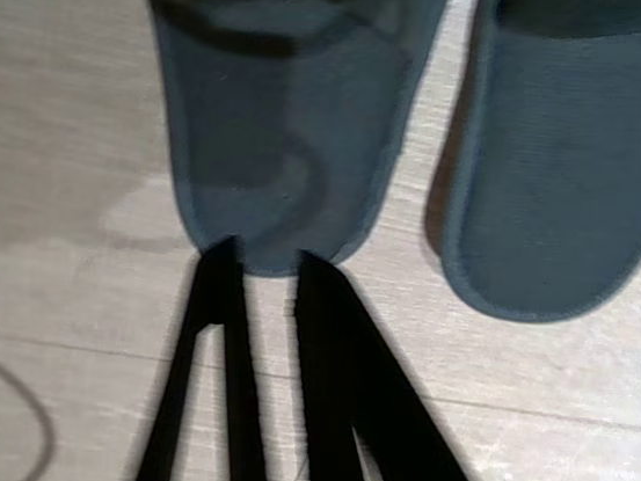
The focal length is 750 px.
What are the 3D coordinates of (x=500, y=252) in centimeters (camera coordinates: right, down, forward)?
(6.4, 0.5, 28.8)

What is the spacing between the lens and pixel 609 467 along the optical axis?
1.414 feet

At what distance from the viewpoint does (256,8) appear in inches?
8.96

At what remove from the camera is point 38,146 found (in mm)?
262

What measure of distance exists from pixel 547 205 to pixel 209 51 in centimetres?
13.0

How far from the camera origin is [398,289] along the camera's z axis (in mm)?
328

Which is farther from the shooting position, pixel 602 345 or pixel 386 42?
pixel 602 345

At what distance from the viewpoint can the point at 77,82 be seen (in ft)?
0.817

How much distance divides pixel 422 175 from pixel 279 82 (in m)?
0.074

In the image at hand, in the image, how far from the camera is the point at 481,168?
27.0cm

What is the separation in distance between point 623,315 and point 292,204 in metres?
0.169

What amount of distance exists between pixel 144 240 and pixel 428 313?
13.0 centimetres

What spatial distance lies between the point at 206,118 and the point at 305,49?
4.0 cm

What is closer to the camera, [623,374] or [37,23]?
[37,23]

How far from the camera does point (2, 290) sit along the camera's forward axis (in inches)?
11.92

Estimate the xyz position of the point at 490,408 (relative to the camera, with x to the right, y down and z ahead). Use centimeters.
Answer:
(8.4, 8.5, 38.6)

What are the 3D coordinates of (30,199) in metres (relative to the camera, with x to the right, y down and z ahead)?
(-0.112, -0.016, 0.277)

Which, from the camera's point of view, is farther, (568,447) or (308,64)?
(568,447)

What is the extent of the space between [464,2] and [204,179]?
10.2cm

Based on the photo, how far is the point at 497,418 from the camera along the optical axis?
393mm

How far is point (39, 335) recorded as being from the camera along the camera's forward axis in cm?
32.2
